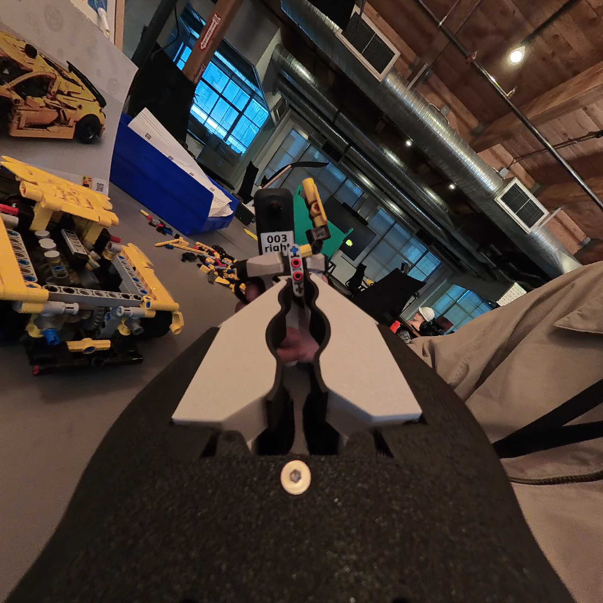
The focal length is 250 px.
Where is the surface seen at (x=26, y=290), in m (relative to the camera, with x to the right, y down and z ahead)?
(-0.141, -0.006, 0.130)

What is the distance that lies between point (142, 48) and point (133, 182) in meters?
0.36

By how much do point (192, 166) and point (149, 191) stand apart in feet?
0.62

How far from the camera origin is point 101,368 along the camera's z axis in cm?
18.1

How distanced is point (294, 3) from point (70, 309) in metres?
4.28

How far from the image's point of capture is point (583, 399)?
225mm

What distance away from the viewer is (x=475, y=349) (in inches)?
14.02

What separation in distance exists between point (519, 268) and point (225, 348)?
6127 millimetres

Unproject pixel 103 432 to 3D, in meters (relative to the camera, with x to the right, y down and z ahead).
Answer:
(-0.119, 0.078, 0.151)

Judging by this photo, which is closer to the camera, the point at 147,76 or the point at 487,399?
the point at 487,399

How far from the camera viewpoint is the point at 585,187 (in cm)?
251.3

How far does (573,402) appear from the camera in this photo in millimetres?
229

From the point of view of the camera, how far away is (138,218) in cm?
42.1

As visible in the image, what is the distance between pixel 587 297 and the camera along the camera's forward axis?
28.9 centimetres

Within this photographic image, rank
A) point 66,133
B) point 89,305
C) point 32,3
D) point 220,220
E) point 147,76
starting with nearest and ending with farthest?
point 89,305 < point 32,3 < point 66,133 < point 220,220 < point 147,76

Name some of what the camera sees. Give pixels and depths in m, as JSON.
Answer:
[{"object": "small grey beam", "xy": [296, 274], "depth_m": 0.137}, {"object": "table", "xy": [49, 424], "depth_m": 0.138}, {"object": "yellow car", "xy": [65, 277], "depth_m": 0.174}]

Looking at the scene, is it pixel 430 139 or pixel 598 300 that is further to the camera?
pixel 430 139

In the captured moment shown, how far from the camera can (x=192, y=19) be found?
4425mm
